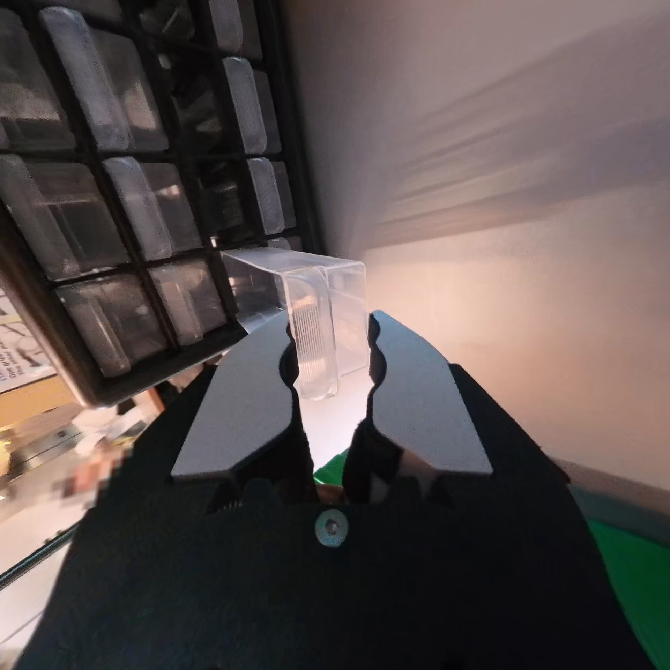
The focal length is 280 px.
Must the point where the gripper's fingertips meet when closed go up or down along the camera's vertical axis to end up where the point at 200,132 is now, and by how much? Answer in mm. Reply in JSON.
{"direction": "up", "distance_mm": 128}

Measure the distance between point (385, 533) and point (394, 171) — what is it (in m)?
0.223

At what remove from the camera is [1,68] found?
0.124 metres

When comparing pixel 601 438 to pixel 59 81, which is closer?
pixel 59 81

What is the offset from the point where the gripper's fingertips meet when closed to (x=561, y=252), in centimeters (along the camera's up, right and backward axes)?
(3.8, 13.2, -1.9)

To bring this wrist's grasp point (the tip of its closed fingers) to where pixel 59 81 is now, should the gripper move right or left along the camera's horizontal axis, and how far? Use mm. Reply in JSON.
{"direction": "left", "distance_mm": 135}

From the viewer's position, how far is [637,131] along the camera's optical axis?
0.127m

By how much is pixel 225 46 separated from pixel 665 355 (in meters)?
0.325

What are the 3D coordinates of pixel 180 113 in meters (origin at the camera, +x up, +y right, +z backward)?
(0.146, -0.102, -0.185)

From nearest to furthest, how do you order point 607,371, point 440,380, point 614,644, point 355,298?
point 614,644, point 440,380, point 355,298, point 607,371

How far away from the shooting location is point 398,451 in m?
0.067

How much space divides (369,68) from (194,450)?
0.246 meters

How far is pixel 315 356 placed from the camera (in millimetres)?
121

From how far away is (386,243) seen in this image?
0.234 m

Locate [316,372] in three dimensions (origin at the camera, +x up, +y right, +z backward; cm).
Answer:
(-1.7, -0.8, -12.3)

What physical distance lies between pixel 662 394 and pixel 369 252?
208mm

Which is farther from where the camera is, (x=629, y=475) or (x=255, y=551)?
(x=629, y=475)

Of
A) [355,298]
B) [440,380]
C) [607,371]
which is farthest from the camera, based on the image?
[607,371]

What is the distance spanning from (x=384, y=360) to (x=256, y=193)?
0.189 meters

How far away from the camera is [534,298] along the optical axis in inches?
7.11

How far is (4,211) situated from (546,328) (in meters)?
0.296

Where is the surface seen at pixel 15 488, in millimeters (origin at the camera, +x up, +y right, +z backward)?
(-1905, -3977, -3499)

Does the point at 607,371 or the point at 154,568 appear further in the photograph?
the point at 607,371

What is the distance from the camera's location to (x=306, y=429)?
46.6cm

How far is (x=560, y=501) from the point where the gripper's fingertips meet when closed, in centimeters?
10.7

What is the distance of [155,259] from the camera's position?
17.8cm

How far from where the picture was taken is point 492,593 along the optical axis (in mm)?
42
